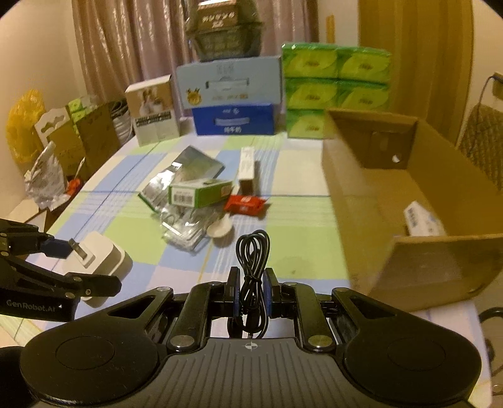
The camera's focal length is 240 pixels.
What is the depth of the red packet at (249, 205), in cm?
39.1
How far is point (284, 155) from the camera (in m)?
0.51
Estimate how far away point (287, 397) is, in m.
0.04
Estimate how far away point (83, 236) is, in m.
0.36
